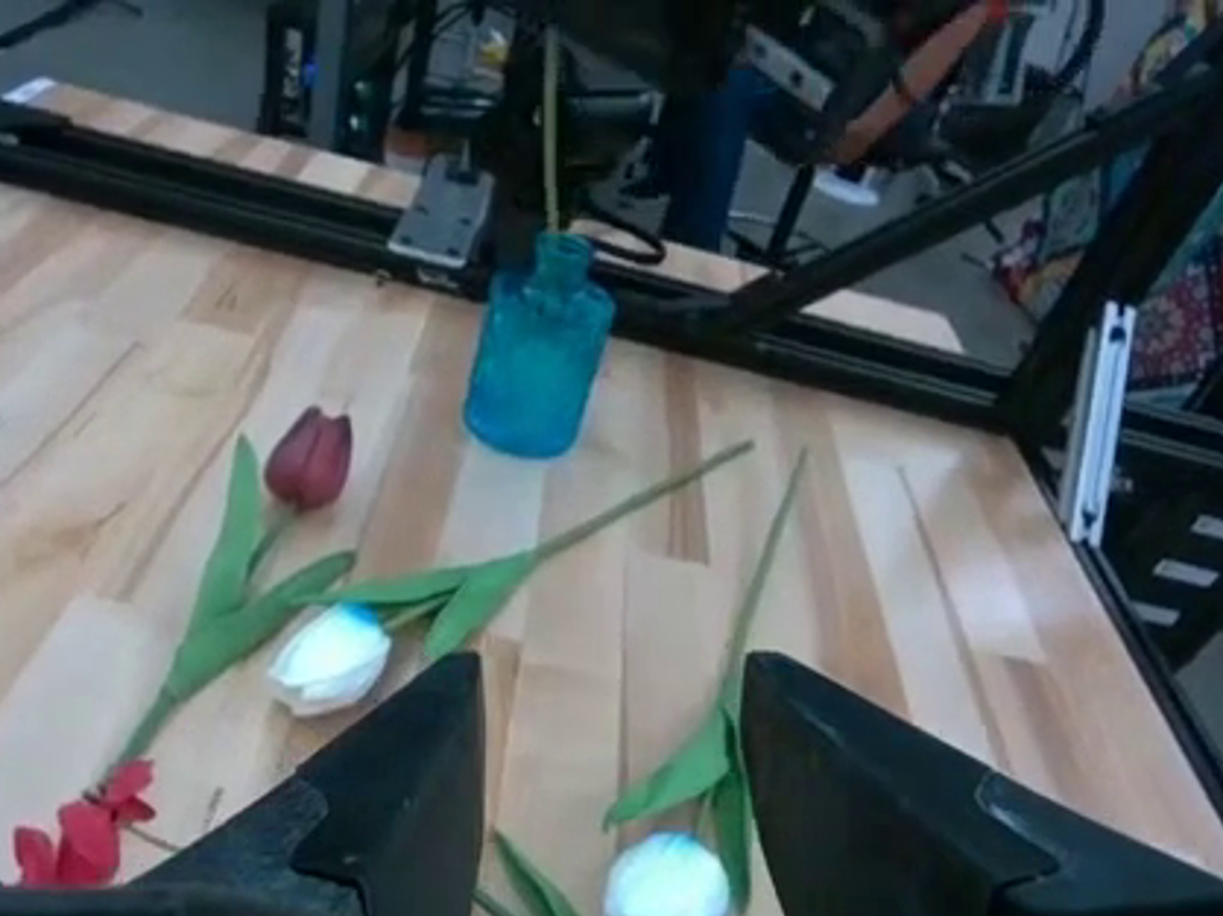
**If the maroon tulip located at (x=305, y=469) were shoved to the left across the picture, would it head toward the edge or the middle?**
The edge.

**If a gripper carried one of them right in front of its camera, which would leave less of the scene visible, the blue vase or the maroon tulip located at (x=305, y=469)?**
The blue vase.

**If an ultrasonic sensor beside the lens pinged both, which echo would return last: the white tulip located at (x=671, y=896) or the blue vase?**
The blue vase.

**Looking from the bottom of the picture upward, is the maroon tulip located at (x=305, y=469) seen earlier than the blue vase?**
Yes.

**Scanning the image from right to left, is the maroon tulip located at (x=305, y=469) passed before the blue vase?**
No.

**Reading the image line by line, starting at the top like a page of text, which of the white tulip located at (x=671, y=896) or the blue vase comes earlier?**
The blue vase.

